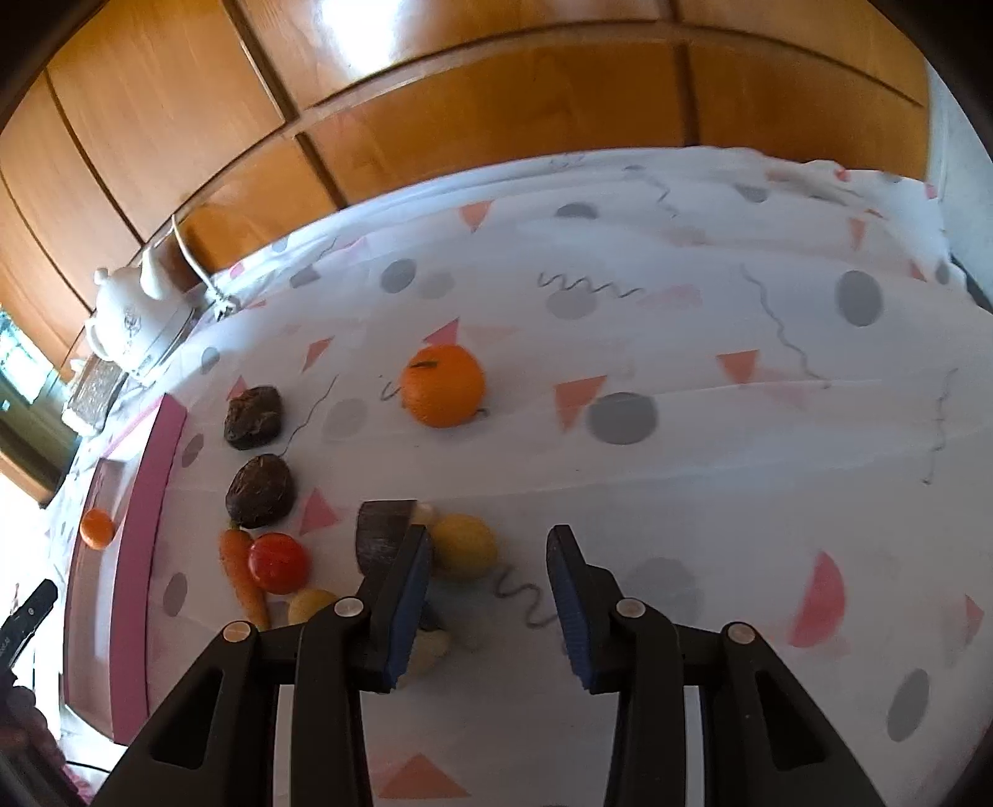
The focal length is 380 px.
Input: Am I right that the orange at (442, 385) is wider than 7 cm? True or false?
Output: False.
Input: Give me the range from the camera to the fruit at (277, 562). Roughly is fine.
Output: The depth is 14 cm.
